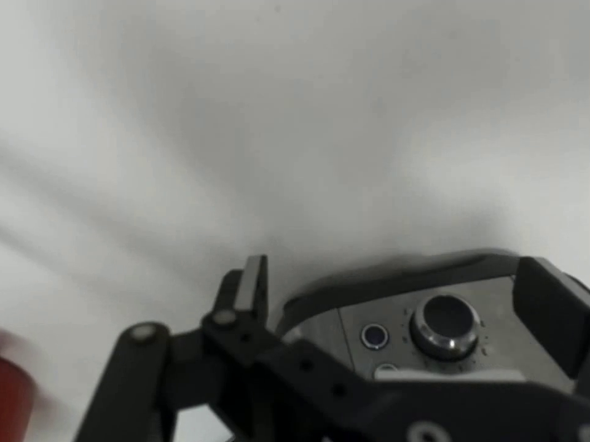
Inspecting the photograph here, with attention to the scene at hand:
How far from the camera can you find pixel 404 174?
172 mm

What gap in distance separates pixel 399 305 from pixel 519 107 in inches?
3.30

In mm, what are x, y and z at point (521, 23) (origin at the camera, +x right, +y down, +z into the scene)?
(69, -60, 136)

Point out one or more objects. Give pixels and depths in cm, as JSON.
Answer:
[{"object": "round knob", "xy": [447, 325], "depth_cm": 14.5}]

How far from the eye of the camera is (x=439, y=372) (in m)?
0.147

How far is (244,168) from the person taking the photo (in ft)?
0.533

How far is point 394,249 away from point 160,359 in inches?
4.96

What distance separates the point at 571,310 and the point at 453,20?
0.300ft

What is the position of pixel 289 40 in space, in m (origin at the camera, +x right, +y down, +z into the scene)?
(-0.002, -0.053, 0.133)

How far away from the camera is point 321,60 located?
0.453 feet

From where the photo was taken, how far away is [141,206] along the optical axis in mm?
169

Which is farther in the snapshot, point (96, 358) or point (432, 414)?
point (96, 358)

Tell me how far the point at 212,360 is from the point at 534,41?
135 mm

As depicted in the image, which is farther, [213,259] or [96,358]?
[96,358]

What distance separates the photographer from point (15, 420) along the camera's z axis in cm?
21.0

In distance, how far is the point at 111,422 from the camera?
0.083 metres

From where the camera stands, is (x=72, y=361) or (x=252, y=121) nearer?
(x=252, y=121)

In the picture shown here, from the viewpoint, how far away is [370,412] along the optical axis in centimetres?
7.8
